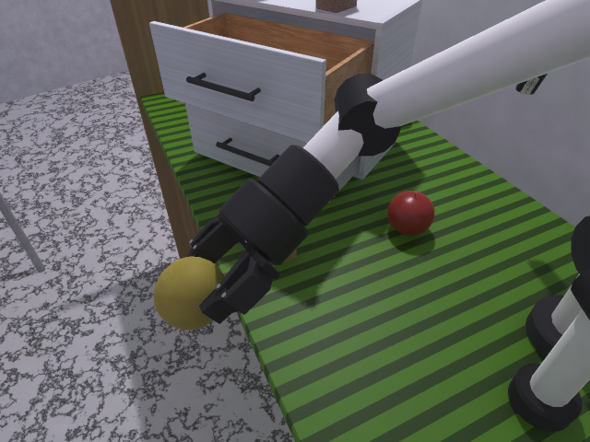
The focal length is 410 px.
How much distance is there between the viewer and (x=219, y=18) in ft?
2.825

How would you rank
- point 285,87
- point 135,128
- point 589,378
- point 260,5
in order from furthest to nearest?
1. point 135,128
2. point 260,5
3. point 285,87
4. point 589,378

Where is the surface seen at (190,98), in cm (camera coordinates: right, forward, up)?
(-19.9, 78.7, 23.4)

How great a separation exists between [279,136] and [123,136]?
1.930 m

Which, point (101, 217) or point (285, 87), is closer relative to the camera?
point (285, 87)

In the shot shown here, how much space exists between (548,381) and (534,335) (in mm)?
120

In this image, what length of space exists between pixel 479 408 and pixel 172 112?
0.987 meters

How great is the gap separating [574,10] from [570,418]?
454 mm

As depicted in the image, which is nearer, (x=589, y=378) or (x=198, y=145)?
(x=589, y=378)

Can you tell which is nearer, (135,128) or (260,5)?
(260,5)

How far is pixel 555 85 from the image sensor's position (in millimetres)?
986

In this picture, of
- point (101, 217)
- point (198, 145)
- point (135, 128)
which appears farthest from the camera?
point (135, 128)

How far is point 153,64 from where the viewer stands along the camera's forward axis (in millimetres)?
1169

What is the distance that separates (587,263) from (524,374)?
0.156 m

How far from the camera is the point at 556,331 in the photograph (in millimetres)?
565

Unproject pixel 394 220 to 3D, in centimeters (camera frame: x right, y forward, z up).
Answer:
(17.5, 73.2, 0.1)

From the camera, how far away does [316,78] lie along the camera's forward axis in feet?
2.002

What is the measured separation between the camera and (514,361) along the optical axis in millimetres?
570

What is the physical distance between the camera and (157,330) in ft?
4.675

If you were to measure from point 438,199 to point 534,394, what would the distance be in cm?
42.5

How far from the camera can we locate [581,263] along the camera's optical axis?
0.497m

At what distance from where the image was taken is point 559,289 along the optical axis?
0.664 m

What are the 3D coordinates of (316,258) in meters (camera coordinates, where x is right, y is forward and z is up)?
(0.038, 0.717, -0.065)
